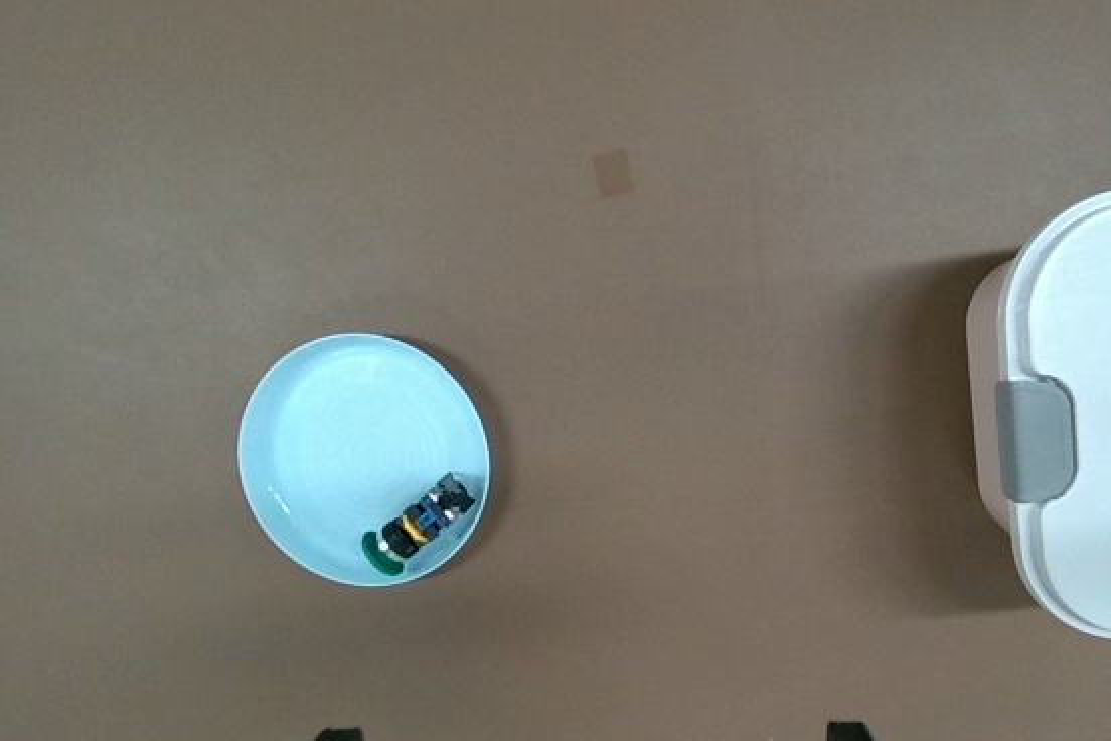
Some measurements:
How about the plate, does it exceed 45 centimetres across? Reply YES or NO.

NO.

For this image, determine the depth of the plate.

~57.4 centimetres.

